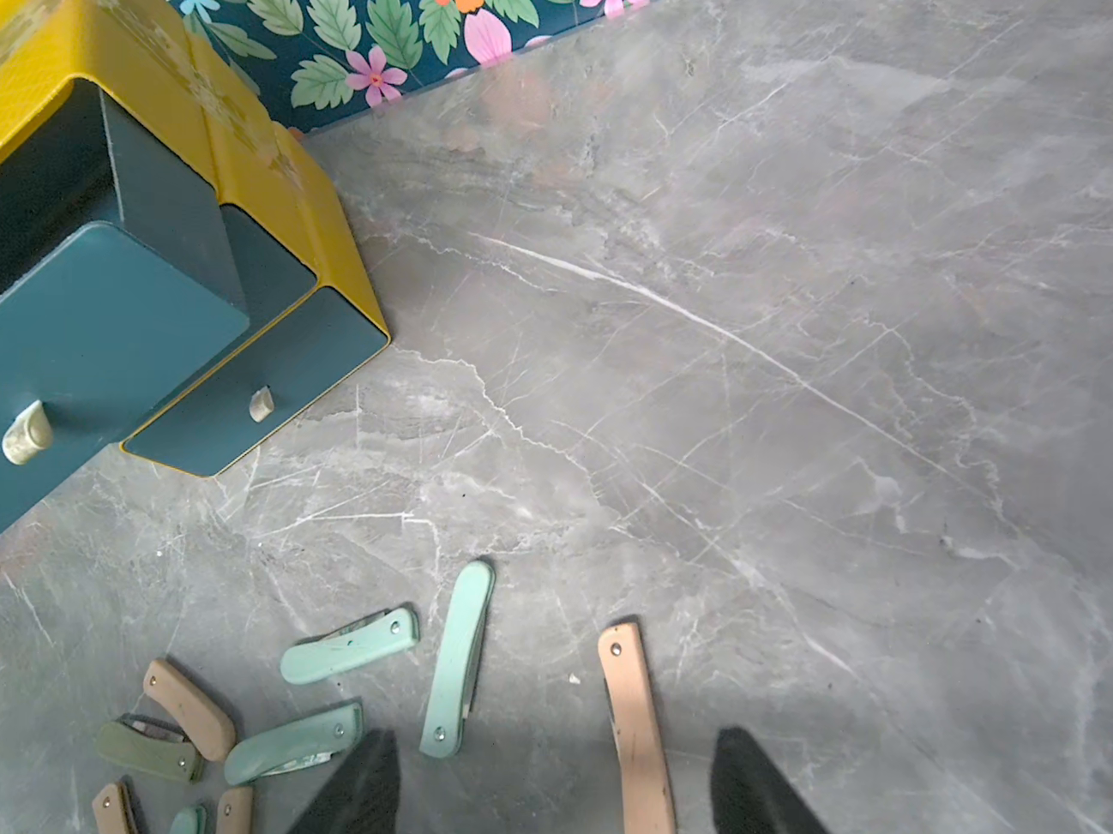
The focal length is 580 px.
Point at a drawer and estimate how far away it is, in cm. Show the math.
Location: (325, 340)
Opposite edges: (161, 463), (360, 311)
Apparent span = sqrt((360 - 161)**2 + (463 - 311)**2) = 250 px
Actual span ~ 18.0 cm
Depth = focal length * actual span / apparent span = 580 * 18.0 / 250 = 41.8 cm
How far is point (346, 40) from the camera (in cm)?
53.0
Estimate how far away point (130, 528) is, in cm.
48.5
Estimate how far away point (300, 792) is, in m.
0.337
